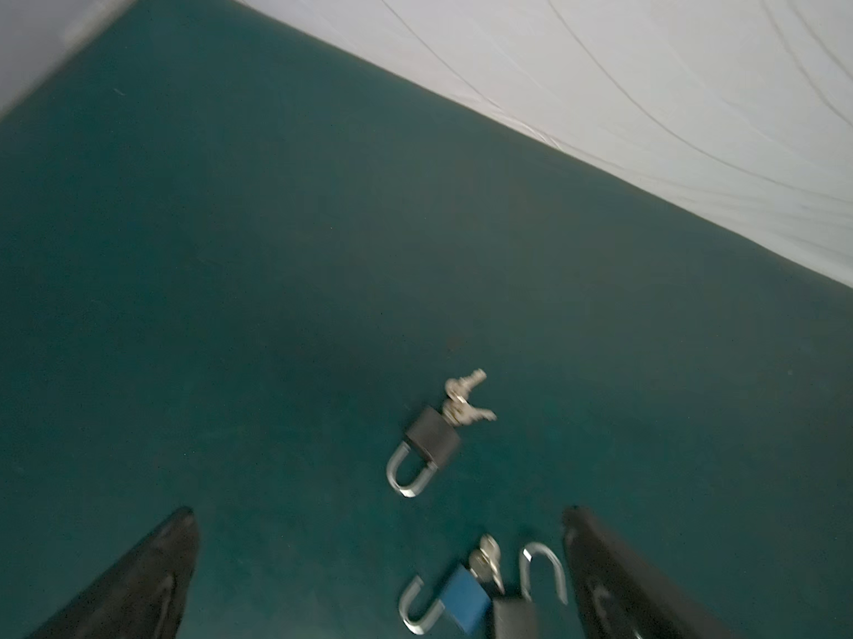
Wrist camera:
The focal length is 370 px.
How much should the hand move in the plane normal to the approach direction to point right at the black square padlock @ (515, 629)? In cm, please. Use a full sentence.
In gripper coordinates, pointing the fingers straight at the black square padlock @ (515, 629) calls for a shift of 8.8 cm to the right and 18.0 cm down.
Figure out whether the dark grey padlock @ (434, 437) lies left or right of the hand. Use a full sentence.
With the gripper as reference, the dark grey padlock @ (434, 437) sits to the right.
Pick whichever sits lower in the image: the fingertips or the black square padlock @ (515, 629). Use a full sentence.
In the image, the black square padlock @ (515, 629) appears lower than the fingertips.
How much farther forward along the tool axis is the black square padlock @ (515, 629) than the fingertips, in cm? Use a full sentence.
The forward offset of the black square padlock @ (515, 629) from the gripper's fingertips along the tool axis is 6.5 cm.
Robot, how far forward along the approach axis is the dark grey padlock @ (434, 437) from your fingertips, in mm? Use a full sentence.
Counting only the direction the gripper points, the dark grey padlock @ (434, 437) is ahead of the jaw tips by 144 mm.
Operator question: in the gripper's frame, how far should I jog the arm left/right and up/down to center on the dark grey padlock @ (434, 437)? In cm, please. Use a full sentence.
Aligning the claw with the dark grey padlock @ (434, 437) in the gripper's own frame takes 4.4 cm to the right and 10.5 cm down.
